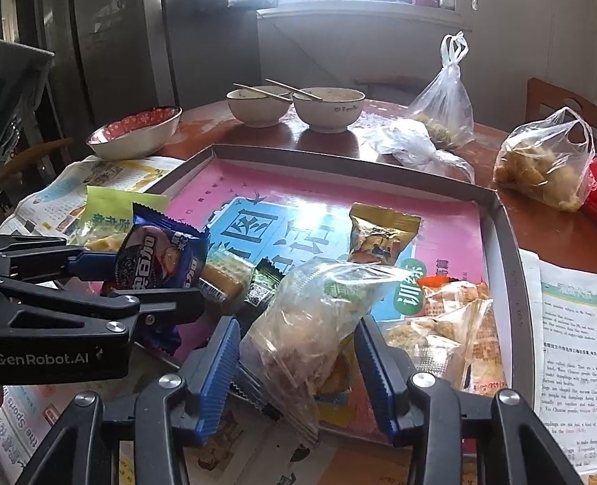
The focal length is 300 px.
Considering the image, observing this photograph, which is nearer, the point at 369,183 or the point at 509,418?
the point at 509,418

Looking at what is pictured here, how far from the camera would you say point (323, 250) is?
0.223 metres

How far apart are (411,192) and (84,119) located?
137.9cm

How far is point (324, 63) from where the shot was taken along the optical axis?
1.148 meters

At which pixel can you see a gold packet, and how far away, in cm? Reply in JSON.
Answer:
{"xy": [380, 231], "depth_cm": 16.6}

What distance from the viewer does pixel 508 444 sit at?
1.69 inches

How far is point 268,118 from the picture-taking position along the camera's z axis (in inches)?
18.10

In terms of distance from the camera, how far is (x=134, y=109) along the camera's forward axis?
33.36 inches

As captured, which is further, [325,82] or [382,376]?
[325,82]

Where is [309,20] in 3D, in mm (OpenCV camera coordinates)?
(47, -965, 1039)

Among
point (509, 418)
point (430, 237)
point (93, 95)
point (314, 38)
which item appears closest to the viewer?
point (509, 418)

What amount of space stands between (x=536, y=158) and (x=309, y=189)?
0.295m

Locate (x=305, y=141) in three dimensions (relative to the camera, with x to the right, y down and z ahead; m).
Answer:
(0.010, -0.149, 0.427)

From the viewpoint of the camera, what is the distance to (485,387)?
10.3 centimetres

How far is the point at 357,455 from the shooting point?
0.398ft

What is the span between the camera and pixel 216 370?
82 mm

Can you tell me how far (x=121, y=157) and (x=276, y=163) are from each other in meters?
0.271

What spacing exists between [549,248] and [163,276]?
0.340m
